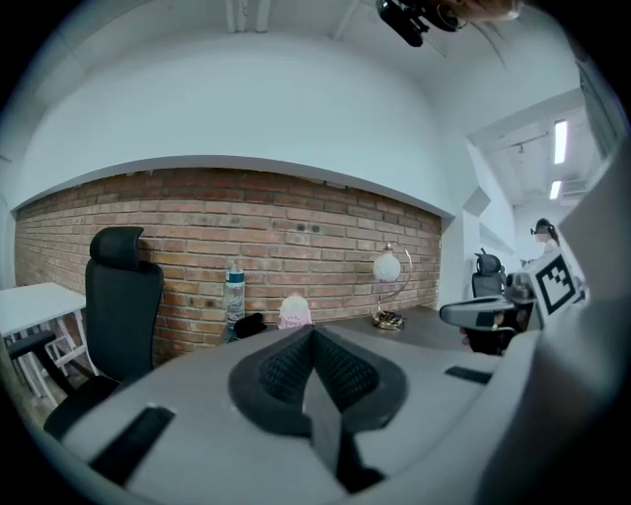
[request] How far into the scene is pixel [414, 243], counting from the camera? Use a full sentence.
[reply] As far as I can tell, pixel [414, 243] is 34.2 inches from the camera.
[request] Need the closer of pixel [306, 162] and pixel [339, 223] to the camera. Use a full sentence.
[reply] Of pixel [306, 162] and pixel [339, 223], the lower depth value goes to pixel [306, 162].
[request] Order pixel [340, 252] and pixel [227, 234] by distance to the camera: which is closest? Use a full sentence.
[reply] In the comparison between pixel [340, 252] and pixel [227, 234], the closer to the camera is pixel [227, 234].
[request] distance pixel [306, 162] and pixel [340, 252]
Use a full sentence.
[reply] Measured in 3D, the distance from pixel [306, 162] to pixel [340, 252] is 16.8 inches.
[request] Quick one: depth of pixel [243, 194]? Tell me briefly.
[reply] The range from the camera to pixel [243, 194] is 22.9 inches.
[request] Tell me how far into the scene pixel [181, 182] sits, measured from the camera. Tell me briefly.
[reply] Pixel [181, 182] sits 19.5 inches from the camera.
